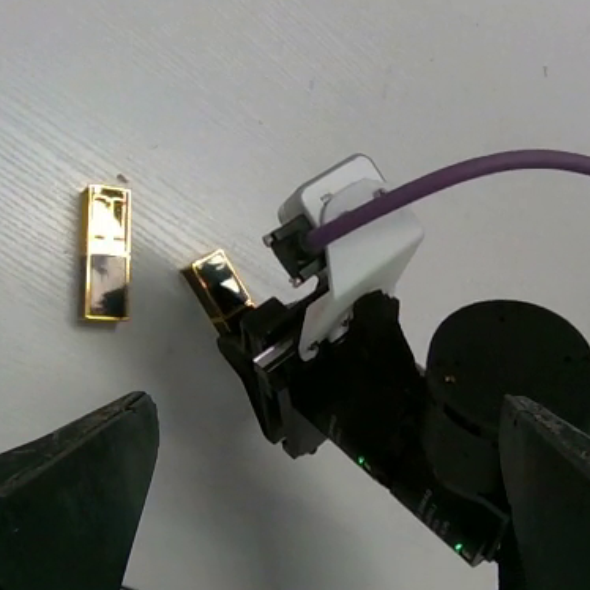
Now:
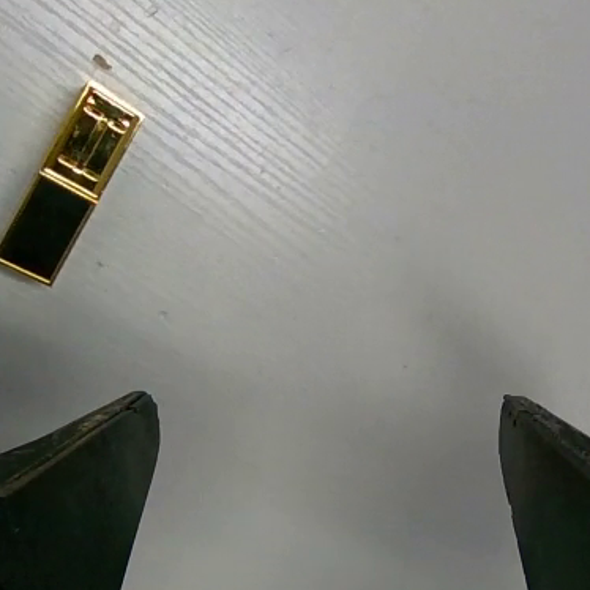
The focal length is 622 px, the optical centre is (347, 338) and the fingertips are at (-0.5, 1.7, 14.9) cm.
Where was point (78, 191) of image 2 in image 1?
[116, 252]
